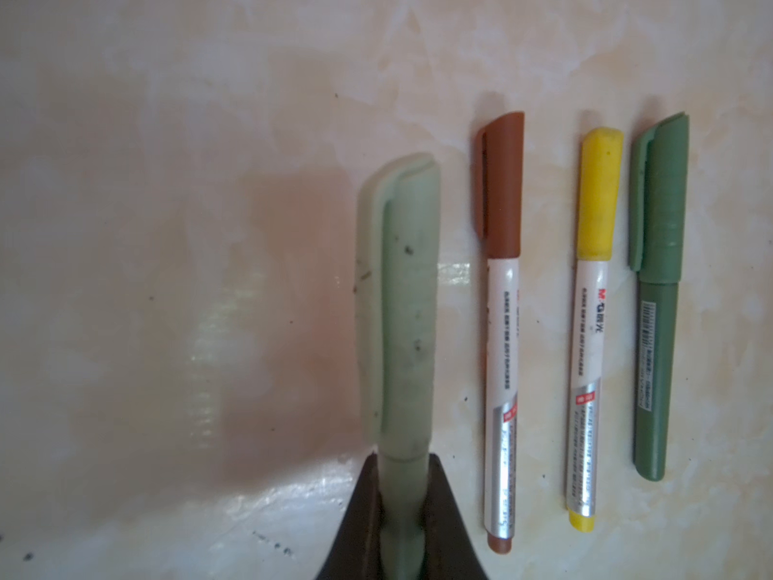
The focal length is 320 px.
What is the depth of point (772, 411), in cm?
17.0
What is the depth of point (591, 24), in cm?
11.6
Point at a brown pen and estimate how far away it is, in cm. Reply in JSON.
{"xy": [499, 141], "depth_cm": 10.0}
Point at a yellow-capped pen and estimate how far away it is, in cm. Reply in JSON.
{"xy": [602, 146], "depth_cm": 11.1}
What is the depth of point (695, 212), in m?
0.14
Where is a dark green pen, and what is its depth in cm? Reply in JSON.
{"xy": [660, 148], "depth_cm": 11.8}
